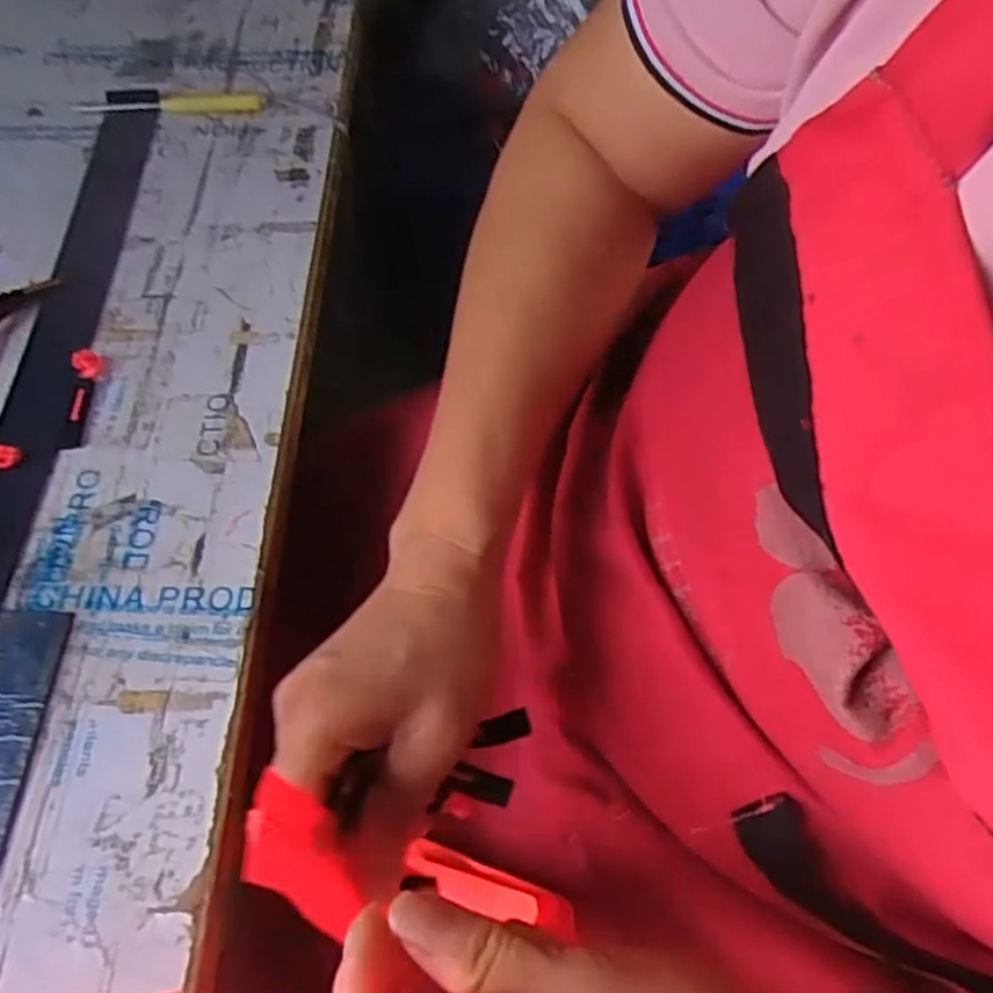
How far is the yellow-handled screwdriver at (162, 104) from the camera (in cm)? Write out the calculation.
Opposite edges: (75, 105), (265, 105)
Physical span parallel to the image plane ~ 13.7 cm
Span in pixels = 265 - 75 = 190 px
Focal length ~ 800 px
Depth = focal length * physical span / span in pixels = 800 * 13.7 / 190 = 57.7 cm
